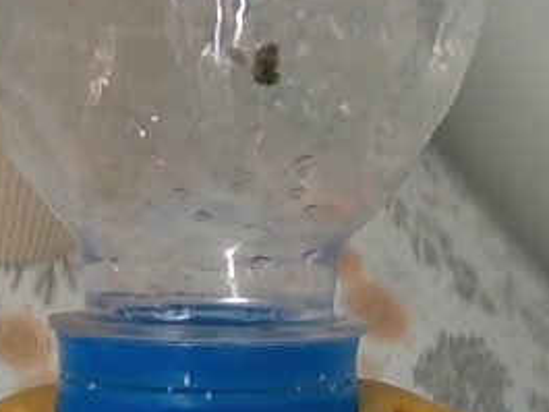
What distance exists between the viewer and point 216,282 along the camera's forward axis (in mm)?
77

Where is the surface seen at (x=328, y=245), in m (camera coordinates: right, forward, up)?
(0.005, 0.080, -0.004)

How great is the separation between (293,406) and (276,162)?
0.02m

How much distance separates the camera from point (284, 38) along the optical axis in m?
0.07

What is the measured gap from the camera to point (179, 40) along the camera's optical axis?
0.236 feet

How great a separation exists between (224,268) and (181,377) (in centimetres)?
1.1

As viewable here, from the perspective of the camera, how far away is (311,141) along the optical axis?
0.07 m

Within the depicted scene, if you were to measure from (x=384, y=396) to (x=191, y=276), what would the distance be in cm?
2.7

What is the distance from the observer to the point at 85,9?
0.240 ft

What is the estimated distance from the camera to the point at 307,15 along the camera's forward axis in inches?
2.86

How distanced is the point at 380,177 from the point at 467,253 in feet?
1.59

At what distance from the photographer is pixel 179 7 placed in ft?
0.23

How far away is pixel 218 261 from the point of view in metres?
0.08

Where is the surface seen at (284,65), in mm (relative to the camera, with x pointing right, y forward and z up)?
(1, 73, 13)

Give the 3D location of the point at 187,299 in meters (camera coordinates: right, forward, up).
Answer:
(-0.008, 0.077, -0.009)

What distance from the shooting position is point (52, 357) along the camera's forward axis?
1.302 ft

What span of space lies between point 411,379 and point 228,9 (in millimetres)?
414

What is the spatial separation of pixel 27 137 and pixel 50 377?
33.4cm
